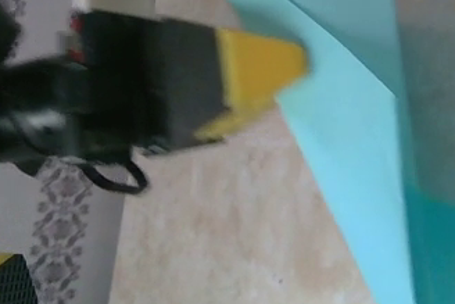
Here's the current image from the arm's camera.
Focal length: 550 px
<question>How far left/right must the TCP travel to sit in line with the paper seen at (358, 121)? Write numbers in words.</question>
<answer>right by three centimetres</answer>
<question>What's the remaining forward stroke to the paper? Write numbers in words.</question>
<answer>thirteen centimetres</answer>
